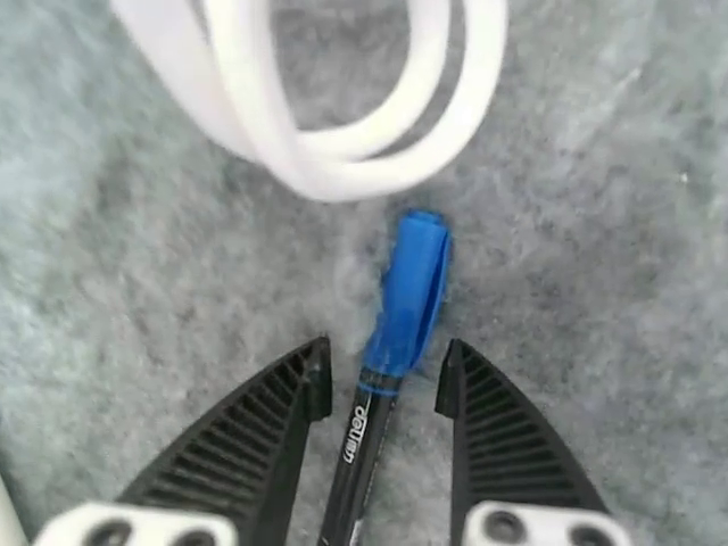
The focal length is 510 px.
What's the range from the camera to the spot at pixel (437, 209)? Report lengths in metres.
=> 0.131 metres.
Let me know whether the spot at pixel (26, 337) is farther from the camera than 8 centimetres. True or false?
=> True.
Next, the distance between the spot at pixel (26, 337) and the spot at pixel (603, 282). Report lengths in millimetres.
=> 160 millimetres.
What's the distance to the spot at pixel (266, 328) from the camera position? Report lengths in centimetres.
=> 14.0 centimetres.
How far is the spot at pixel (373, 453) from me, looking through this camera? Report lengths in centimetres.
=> 13.5 centimetres.
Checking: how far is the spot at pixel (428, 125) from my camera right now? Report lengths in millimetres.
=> 130 millimetres.
